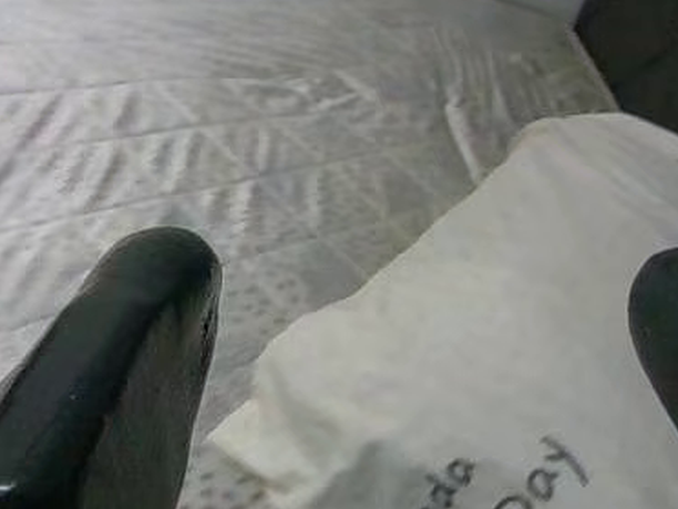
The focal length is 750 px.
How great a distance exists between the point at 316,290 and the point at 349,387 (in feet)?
0.642

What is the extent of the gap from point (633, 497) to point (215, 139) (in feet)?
1.808

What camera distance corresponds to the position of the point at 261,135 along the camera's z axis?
33.00 inches

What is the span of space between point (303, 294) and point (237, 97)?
1.079ft

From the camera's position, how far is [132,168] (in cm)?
72.4

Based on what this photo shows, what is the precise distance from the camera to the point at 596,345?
480 millimetres

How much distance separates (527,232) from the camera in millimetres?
570

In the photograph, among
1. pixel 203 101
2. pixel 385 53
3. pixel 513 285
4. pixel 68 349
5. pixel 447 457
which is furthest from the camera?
pixel 385 53

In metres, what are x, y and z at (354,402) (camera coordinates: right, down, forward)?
(0.011, 0.093, 0.475)

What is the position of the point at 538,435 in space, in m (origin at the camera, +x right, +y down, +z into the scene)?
(0.120, 0.108, 0.442)

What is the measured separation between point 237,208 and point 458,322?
0.302m

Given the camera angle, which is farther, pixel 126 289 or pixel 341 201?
pixel 341 201

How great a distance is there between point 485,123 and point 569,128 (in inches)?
10.69

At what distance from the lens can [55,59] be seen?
2.738ft

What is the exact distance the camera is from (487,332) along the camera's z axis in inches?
19.21

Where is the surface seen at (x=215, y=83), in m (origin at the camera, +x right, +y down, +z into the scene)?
(-0.146, -0.206, 0.897)

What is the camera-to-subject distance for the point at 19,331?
21.45 inches

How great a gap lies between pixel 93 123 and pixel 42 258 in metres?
0.208

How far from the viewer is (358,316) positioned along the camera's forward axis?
0.518 meters

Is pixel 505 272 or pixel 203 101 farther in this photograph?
pixel 203 101

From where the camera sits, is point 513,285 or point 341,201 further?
point 341,201

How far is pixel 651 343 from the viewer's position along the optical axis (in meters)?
0.101

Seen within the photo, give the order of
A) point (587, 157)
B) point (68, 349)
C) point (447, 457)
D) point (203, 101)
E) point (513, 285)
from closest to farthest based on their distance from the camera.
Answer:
point (68, 349) → point (447, 457) → point (513, 285) → point (587, 157) → point (203, 101)
